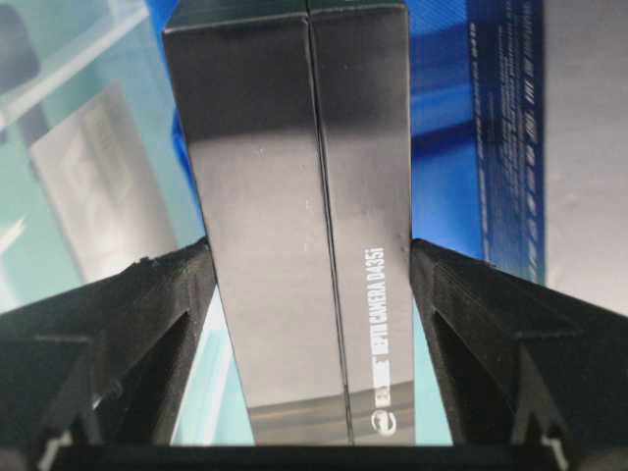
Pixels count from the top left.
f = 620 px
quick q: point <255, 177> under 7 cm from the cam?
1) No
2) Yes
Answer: 1
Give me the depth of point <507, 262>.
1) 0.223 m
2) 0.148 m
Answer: 1
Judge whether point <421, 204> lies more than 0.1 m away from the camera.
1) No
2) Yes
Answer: 2
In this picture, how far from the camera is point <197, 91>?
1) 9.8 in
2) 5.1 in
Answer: 2
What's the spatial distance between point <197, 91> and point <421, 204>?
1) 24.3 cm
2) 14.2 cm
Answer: 2
